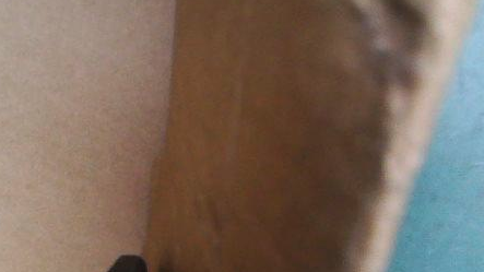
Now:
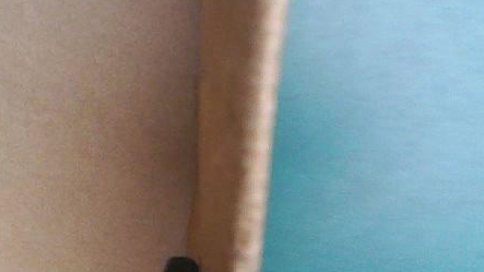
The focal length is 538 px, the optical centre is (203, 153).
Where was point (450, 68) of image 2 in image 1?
out of view
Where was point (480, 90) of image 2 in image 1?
out of view
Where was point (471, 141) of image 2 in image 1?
out of view
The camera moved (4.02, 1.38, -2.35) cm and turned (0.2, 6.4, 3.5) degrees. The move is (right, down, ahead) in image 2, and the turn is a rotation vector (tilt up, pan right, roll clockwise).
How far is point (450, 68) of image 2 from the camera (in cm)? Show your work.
Same point in image 1: out of view, so can't triangulate
Estimated depth ~ 16.3 cm
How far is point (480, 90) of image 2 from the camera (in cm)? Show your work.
Same point in image 1: out of view, so can't triangulate
Estimated depth ~ 16.4 cm
